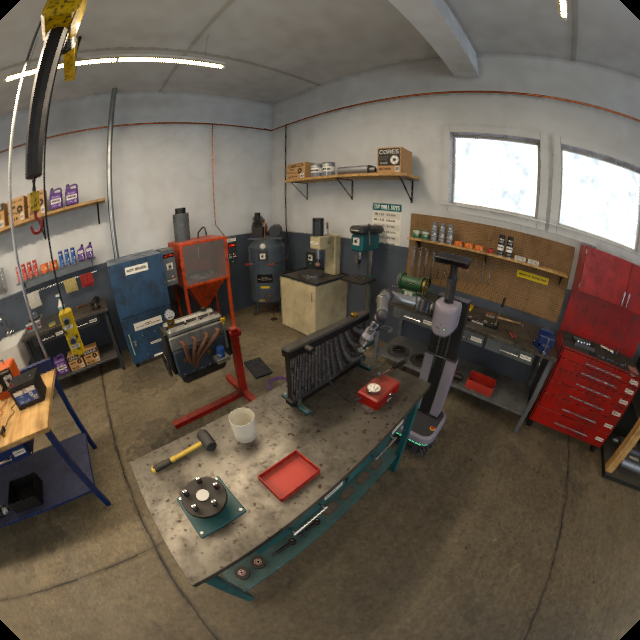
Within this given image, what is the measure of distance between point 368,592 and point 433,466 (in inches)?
44.98

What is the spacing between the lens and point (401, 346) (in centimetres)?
304.6

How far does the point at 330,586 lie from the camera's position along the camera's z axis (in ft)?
3.223

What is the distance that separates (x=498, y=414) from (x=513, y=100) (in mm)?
3297

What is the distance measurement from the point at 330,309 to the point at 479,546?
3.238 meters

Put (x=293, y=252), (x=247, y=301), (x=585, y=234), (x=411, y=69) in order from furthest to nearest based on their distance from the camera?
(x=247, y=301), (x=293, y=252), (x=411, y=69), (x=585, y=234)

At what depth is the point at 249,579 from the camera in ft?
2.856

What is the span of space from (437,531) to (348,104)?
4.677 meters

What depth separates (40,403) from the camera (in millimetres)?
977

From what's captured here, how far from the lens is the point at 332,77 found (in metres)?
2.657

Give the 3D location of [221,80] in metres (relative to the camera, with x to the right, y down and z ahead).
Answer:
(-1.398, -3.399, 2.468)

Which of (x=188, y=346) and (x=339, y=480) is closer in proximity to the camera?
(x=339, y=480)

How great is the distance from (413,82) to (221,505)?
3973 mm

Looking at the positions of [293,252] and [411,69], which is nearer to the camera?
[411,69]

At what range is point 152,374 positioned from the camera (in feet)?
9.289

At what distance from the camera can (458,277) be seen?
8.576 feet

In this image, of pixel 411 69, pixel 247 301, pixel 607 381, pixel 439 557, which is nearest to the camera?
pixel 439 557

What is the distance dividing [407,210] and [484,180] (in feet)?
125.662

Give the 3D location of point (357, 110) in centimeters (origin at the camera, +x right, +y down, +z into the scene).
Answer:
(50.2, -280.5, 274.0)

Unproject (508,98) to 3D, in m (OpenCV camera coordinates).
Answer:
(1.910, -2.244, 1.499)

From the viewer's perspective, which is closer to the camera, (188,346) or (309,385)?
(309,385)

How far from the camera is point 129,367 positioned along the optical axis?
2.913 metres

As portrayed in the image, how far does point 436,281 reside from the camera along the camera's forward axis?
286.2 cm
